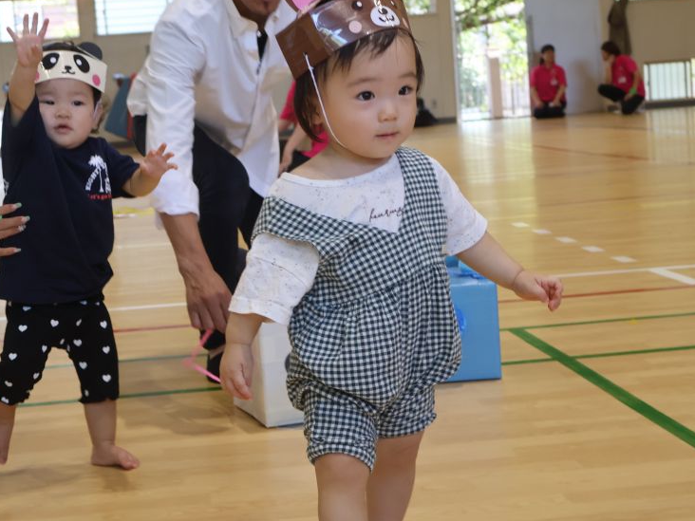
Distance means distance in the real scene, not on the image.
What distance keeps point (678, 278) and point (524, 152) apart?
24.5 ft

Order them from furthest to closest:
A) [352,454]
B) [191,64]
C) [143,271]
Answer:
1. [143,271]
2. [191,64]
3. [352,454]

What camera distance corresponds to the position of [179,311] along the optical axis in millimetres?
4252

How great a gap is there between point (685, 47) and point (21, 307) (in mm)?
18859

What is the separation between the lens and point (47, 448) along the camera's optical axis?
2624 mm

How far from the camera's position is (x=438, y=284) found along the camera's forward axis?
170cm

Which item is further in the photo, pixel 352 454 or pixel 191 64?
pixel 191 64

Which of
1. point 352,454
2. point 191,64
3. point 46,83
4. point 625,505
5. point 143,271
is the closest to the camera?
point 352,454

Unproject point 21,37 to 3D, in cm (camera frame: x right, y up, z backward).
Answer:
(-62, 42, -210)

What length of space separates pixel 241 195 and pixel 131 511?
1196 mm

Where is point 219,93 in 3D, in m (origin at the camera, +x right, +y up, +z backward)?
(-0.35, 0.46, -3.08)

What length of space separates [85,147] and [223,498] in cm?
83

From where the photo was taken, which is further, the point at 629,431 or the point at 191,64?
the point at 191,64

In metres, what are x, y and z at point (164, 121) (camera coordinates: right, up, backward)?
(-0.46, 0.35, -2.81)

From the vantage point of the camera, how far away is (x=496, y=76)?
24021 millimetres

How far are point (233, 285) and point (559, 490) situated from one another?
1.39 metres

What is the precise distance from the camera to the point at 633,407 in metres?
2.58

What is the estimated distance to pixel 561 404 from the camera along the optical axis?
104 inches

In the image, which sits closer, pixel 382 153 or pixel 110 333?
pixel 382 153

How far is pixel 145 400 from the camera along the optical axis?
3011 mm

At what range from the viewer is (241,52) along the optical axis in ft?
9.89

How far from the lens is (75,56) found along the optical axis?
7.96 feet

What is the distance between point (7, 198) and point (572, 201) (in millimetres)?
4911
